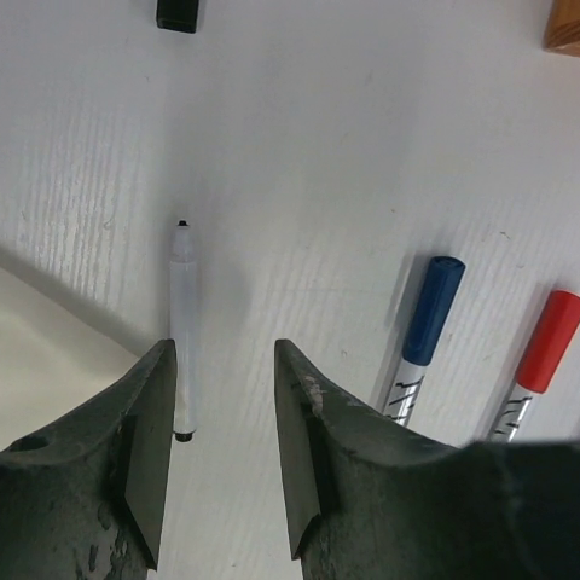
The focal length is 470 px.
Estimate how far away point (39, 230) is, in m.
0.16
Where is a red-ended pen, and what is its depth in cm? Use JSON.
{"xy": [563, 313], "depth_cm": 18.1}
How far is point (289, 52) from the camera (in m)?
0.15
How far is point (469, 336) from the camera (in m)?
0.19
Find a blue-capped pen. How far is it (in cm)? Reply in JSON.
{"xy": [445, 268], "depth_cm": 16.9}
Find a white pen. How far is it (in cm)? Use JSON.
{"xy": [181, 256], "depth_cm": 16.6}
